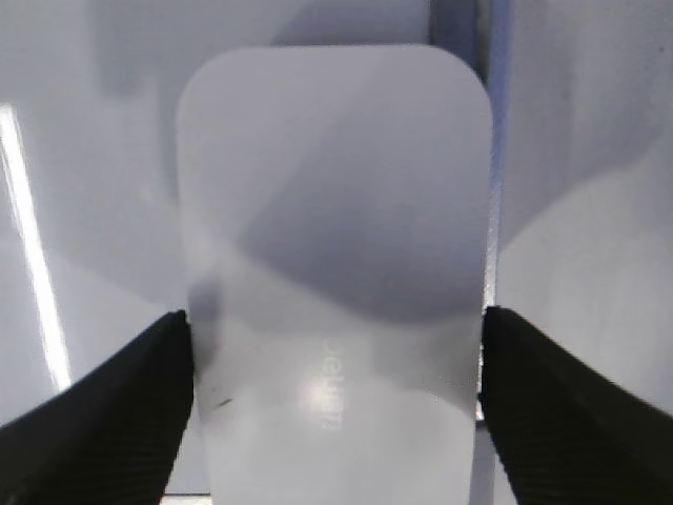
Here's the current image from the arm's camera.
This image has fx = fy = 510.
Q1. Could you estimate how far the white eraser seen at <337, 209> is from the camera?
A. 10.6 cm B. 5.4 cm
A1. A. 10.6 cm

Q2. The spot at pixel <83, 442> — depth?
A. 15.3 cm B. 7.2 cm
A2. B. 7.2 cm

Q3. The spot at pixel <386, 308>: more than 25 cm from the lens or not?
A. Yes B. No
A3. B. No

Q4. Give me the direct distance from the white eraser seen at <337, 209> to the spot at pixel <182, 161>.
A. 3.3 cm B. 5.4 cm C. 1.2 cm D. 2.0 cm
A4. A. 3.3 cm

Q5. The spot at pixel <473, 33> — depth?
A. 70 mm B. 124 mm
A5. B. 124 mm

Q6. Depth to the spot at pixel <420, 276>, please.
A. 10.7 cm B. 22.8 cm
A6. A. 10.7 cm

